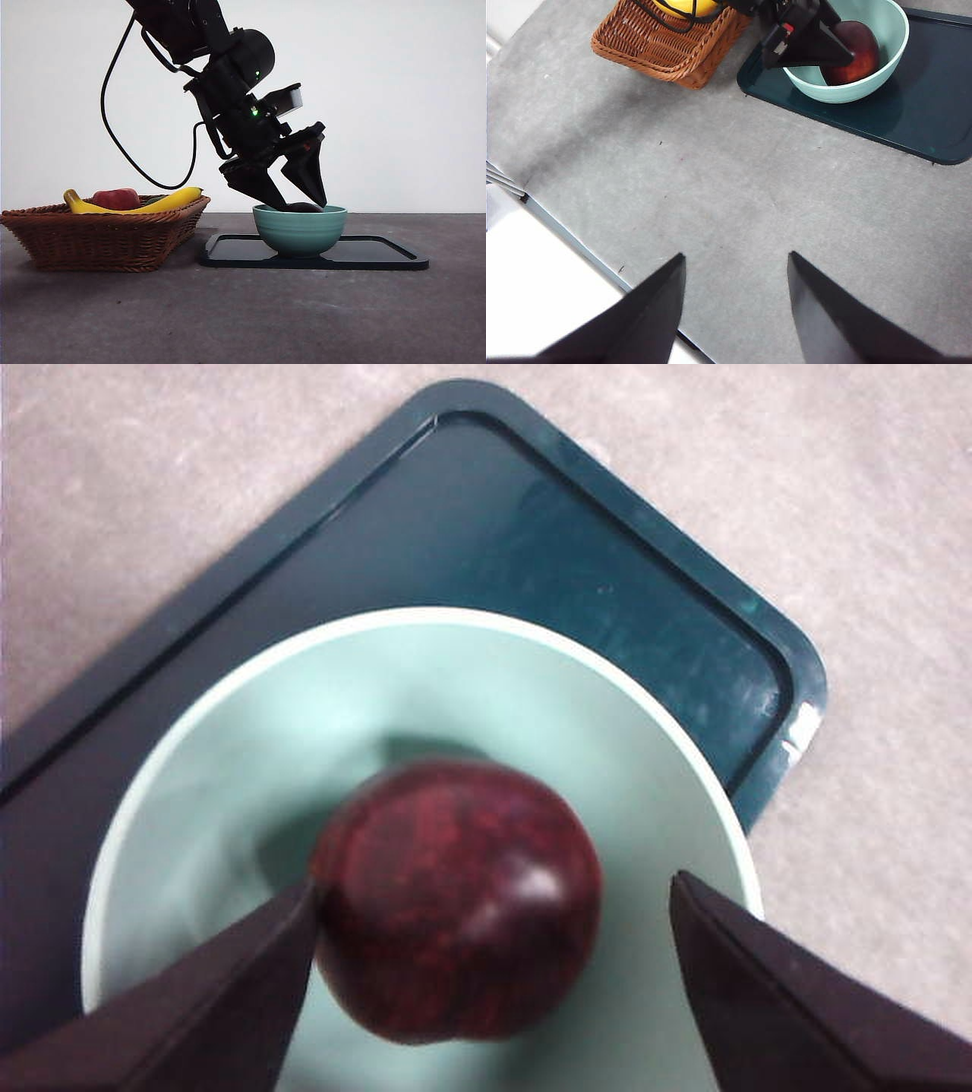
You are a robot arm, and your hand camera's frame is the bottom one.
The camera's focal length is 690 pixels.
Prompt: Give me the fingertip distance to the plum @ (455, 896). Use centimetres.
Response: around 0.9 centimetres

